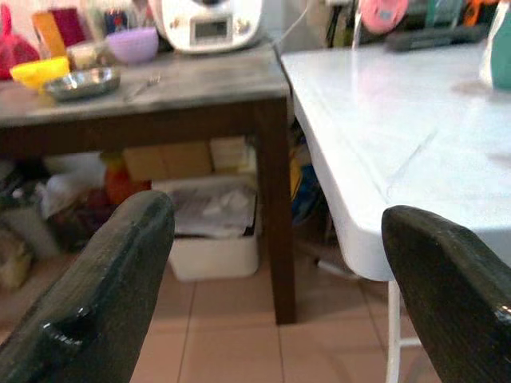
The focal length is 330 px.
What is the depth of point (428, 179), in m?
0.259
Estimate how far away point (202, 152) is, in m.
1.121
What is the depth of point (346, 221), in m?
0.239
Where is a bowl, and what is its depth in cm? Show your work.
Position in the image: (132, 45)
Edges: (110, 50), (158, 42)
Size in the image = √((158 - 110)² + (50 - 42)²) = 49 px
Actual size ≈ 12.9 cm
Depth = focal length × actual size / size in the image = 330 × 12.9 / 49 = 86.9 cm
